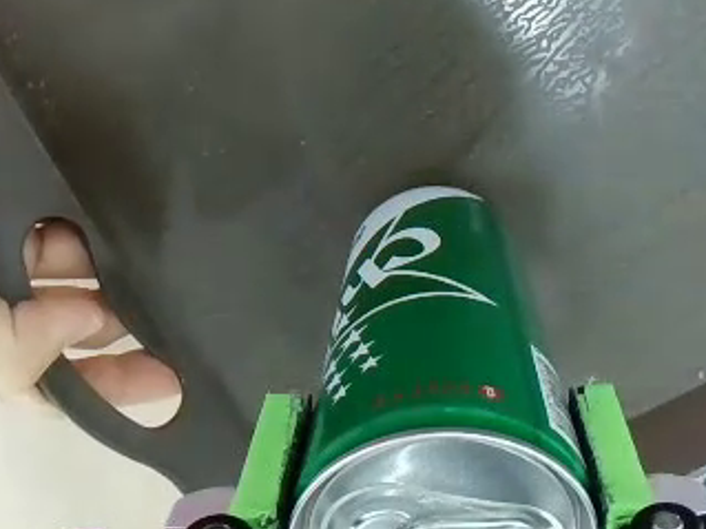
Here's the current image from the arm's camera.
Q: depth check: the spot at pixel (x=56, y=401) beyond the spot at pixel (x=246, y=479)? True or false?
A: true
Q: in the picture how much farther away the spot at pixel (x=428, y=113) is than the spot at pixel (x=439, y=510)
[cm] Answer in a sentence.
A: That's about 12.9 centimeters.
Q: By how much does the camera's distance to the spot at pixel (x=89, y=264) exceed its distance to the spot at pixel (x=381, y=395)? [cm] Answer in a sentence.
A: The spot at pixel (x=89, y=264) sits 13.6 centimeters further back.
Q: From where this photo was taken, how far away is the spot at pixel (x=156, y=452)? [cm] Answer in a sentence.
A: The spot at pixel (x=156, y=452) sits about 27.1 centimeters away.
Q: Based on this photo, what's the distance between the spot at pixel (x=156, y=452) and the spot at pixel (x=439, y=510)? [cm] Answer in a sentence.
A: They're about 18.0 centimeters apart.
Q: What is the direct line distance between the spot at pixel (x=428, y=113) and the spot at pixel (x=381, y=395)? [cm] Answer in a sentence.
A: It's about 13.9 centimeters.
